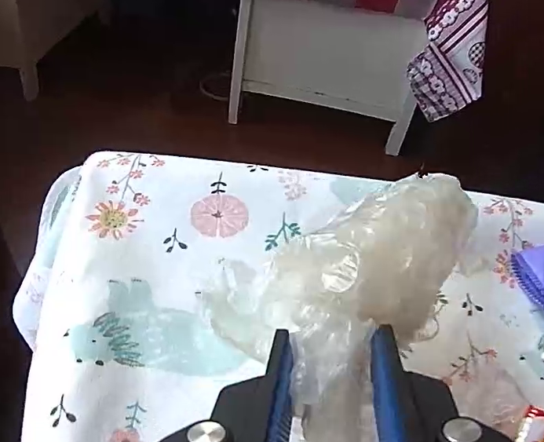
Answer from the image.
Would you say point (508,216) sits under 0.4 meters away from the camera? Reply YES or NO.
YES
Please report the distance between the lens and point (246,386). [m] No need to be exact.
about 0.10 meters
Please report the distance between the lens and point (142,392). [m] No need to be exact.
about 0.15 meters
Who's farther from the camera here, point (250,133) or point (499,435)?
point (250,133)
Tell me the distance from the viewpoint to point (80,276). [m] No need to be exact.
about 0.17 meters
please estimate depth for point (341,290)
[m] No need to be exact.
about 0.13 meters
